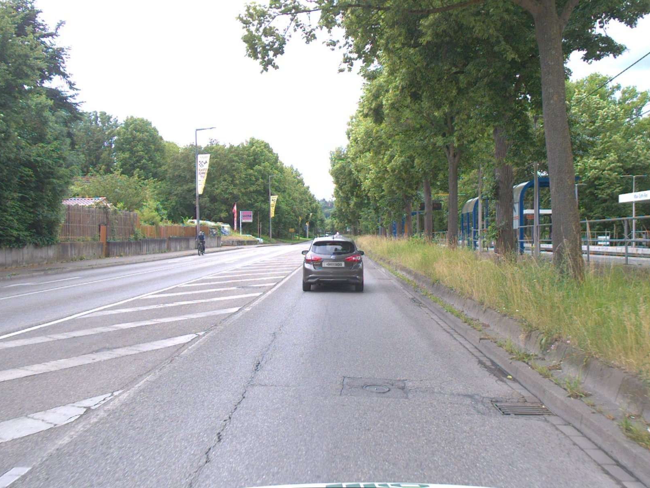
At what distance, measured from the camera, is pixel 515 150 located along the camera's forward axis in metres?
16.2

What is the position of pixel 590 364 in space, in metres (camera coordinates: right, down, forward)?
(2.70, 1.16, 6.61)

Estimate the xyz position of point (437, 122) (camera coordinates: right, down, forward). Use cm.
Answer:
(445, -458, 2578)

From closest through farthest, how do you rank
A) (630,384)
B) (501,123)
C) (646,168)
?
(630,384)
(501,123)
(646,168)

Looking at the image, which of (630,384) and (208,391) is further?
(208,391)

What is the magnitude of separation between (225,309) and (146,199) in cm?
4448

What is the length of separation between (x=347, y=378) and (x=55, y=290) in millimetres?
13181

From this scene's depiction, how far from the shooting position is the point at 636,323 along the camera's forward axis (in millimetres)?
5795

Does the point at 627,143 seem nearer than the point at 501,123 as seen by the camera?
No

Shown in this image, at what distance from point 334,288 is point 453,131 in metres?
10.6

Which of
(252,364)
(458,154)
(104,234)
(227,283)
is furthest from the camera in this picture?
(104,234)

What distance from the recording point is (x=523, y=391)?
21.9ft

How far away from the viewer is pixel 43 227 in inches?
1214

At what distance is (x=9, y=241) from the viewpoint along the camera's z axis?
1075 inches

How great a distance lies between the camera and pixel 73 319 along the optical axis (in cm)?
1178

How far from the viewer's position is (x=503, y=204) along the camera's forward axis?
18.9 metres

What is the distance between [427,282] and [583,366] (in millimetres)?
12033

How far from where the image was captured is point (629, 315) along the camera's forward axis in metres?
5.87

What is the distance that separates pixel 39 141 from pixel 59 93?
604 centimetres

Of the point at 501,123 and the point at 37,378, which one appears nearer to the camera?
the point at 37,378

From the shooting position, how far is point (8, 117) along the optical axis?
938 inches

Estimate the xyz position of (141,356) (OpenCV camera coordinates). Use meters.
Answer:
(-2.23, 1.30, 8.05)

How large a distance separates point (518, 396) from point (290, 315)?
22.1 ft
